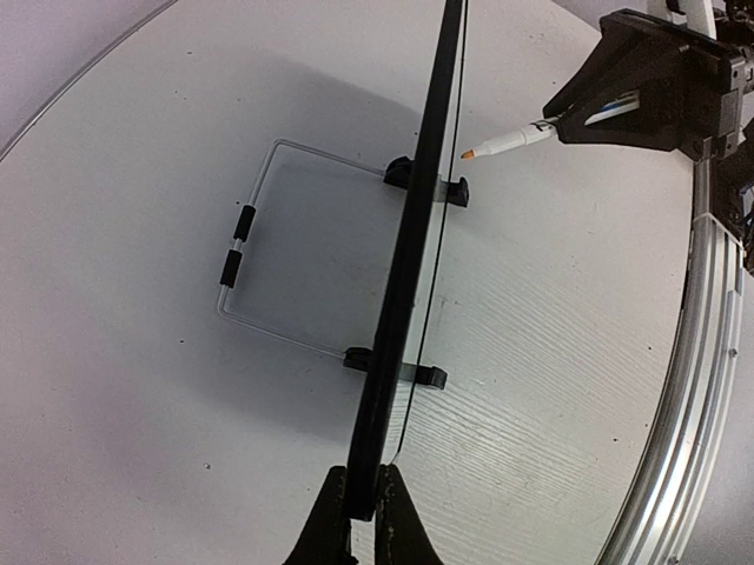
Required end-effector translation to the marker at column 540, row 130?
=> 89 mm to the right, 75 mm up, 138 mm forward
